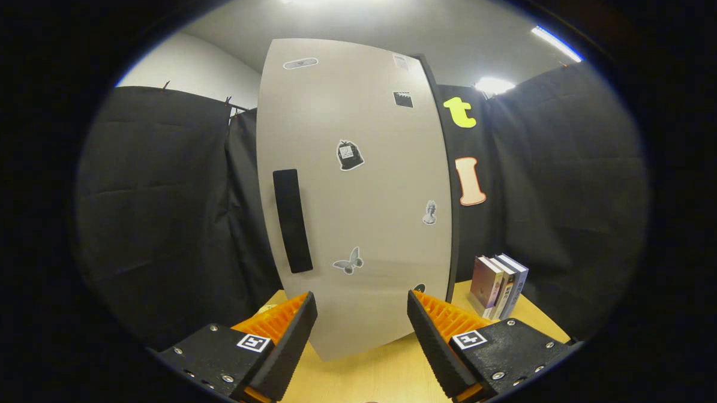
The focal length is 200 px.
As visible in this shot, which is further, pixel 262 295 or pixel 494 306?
pixel 262 295

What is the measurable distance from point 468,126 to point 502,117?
25.8 cm

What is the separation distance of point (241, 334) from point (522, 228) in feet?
3.88

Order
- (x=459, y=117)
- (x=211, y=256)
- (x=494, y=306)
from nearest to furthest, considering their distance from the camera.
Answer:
(x=494, y=306) < (x=211, y=256) < (x=459, y=117)

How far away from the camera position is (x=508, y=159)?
87.0 cm

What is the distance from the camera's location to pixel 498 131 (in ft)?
2.98

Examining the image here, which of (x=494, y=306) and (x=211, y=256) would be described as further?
(x=211, y=256)

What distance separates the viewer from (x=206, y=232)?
0.79m

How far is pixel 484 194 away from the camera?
3.061 feet

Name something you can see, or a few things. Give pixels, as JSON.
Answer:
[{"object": "closed cabinet door", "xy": [359, 186]}, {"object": "black handle", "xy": [292, 221]}]

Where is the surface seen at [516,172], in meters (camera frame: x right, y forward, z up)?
(0.872, 0.819, 0.202)

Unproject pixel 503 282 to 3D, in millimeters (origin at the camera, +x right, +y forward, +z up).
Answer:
(433, 418, -271)

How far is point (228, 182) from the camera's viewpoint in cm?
98.4

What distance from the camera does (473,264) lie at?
0.91 metres

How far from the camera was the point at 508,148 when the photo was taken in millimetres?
858

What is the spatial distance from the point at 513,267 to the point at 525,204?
1.958 ft

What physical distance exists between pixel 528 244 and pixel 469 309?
0.56 metres

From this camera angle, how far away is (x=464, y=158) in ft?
3.15
